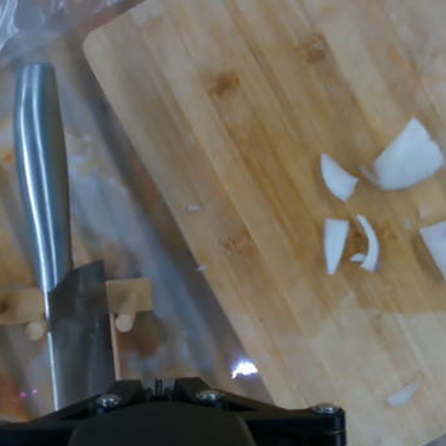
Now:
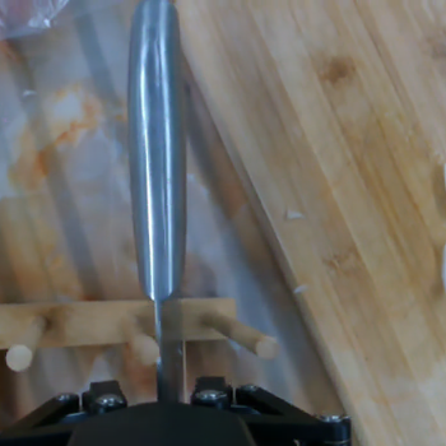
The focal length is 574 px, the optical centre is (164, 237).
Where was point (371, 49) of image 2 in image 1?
[252, 60]
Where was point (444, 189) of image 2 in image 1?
[321, 175]
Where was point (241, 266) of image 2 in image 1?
[159, 251]
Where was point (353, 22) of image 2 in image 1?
[235, 39]
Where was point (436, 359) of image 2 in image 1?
[322, 318]
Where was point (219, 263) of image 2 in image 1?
[141, 249]
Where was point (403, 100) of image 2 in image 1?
[283, 102]
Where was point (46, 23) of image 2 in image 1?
out of view
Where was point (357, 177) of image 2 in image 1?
[245, 172]
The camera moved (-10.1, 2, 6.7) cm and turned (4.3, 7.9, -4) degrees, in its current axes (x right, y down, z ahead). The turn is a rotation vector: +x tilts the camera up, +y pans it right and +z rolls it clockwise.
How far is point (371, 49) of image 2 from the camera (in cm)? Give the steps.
Match in image 1: (252, 60)
Lens distortion: small
With the camera's turn undone = (252, 60) rotated by (-4.3, -7.9, 4) degrees = (182, 112)
Shift in x = 182 - 371 = -189 px
Pixels from centre = 182 - 164 = 18 px
Depth = (focal length * move right - pixels from centre * move ahead) / shift = (574 * (-10.1) - 18 * 6.7) / (-189) = (-5797.4 - 120.6) / (-189) = -5918 / (-189) = 31.3 cm
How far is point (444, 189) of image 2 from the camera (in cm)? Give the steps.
Match in image 1: (321, 175)
Lens distortion: small
With the camera's turn undone = (321, 175) rotated by (-4.3, -7.9, 4) degrees = (240, 227)
Shift in x = 240 - 444 = -204 px
Pixels from centre = 240 - 164 = 76 px
Depth = (focal length * move right - pixels from centre * move ahead) / shift = (574 * (-10.1) - 76 * 6.7) / (-204) = (-5797.4 - 509.2) / (-204) = -6306.6 / (-204) = 30.9 cm
